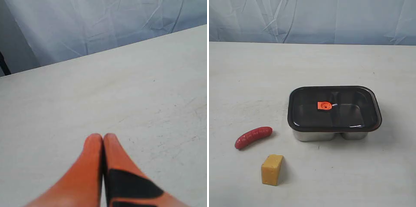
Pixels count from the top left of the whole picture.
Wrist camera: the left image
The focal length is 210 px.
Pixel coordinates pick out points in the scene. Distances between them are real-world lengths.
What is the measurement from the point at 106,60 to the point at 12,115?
11.46 inches

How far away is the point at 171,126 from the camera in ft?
1.14

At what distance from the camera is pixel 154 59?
1.751ft

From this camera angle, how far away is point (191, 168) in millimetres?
285

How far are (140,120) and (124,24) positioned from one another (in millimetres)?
412

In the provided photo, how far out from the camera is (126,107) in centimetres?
41.5

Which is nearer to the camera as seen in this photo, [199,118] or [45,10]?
[199,118]

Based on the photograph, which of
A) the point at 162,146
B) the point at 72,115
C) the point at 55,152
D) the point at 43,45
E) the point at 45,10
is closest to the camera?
the point at 162,146

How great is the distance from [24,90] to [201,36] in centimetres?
50.5

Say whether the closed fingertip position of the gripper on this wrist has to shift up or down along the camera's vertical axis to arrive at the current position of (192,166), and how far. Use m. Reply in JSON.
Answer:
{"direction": "down", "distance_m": 0.056}

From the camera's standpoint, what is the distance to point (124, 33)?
0.69 metres

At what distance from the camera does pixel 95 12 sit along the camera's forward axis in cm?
65.2

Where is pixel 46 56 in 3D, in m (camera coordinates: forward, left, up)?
(0.752, 0.203, 0.168)

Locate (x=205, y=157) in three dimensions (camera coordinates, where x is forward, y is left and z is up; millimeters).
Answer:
(292, -137, -72)

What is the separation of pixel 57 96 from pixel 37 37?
0.30m

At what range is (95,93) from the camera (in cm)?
48.5

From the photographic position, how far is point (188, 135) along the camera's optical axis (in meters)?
0.33

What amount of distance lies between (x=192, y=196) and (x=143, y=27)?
553 millimetres

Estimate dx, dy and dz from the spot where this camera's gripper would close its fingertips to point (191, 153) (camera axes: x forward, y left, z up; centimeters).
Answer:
(18.1, -12.2, -4.2)

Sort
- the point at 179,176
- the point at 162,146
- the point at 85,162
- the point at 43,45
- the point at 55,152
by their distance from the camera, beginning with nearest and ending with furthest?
the point at 85,162 < the point at 179,176 < the point at 162,146 < the point at 55,152 < the point at 43,45

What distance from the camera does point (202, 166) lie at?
28.4 centimetres

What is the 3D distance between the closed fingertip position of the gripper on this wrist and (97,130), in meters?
0.27

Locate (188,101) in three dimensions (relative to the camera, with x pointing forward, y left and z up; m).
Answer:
(0.383, -0.153, 0.004)

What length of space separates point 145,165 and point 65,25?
1.764 ft

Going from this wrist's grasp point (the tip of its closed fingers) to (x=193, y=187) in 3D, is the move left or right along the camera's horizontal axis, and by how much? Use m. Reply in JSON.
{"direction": "right", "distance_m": 0.109}

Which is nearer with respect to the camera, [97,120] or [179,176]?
[179,176]

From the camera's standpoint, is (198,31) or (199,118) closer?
(199,118)
